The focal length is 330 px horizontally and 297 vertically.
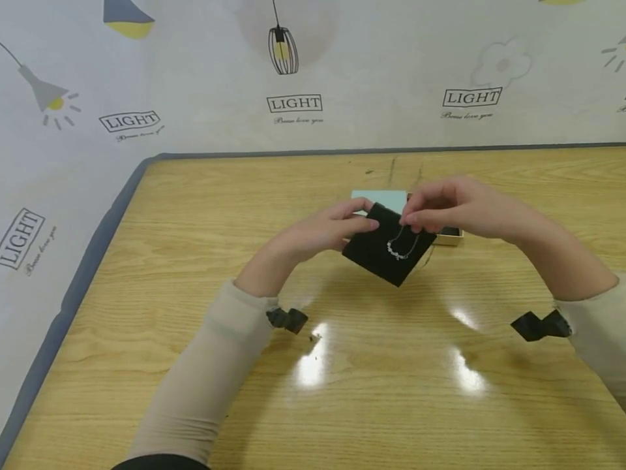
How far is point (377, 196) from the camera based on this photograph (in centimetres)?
51.5

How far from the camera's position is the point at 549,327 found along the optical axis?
290mm

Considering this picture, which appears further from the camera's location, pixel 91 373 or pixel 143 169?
pixel 143 169

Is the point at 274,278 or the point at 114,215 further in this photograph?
the point at 114,215

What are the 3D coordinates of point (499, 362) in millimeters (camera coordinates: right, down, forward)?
(238, 181, 400)

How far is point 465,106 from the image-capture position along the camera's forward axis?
1.744 feet

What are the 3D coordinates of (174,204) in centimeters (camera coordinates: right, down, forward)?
(-25.3, -6.3, 62.2)

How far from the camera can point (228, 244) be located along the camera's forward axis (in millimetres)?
555

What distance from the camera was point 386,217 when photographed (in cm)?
38.0

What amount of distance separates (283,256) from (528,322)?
0.850 ft

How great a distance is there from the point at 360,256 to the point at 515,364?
25.1 centimetres

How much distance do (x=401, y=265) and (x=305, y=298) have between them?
172 mm

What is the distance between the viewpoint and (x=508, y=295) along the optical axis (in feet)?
1.46

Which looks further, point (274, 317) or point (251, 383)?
point (251, 383)

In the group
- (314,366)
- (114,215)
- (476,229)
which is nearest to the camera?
(476,229)

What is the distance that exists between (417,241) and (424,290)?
0.13m

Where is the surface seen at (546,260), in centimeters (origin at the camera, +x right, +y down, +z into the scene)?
(21.0, 2.5, 28.0)

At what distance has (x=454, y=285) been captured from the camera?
46.4cm

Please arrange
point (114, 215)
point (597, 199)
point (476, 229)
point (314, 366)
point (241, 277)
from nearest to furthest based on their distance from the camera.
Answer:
1. point (476, 229)
2. point (241, 277)
3. point (314, 366)
4. point (597, 199)
5. point (114, 215)

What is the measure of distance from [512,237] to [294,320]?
254 millimetres

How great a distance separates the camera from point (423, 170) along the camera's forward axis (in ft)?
1.94

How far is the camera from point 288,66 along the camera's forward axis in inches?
19.85

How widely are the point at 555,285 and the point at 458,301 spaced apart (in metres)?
0.18
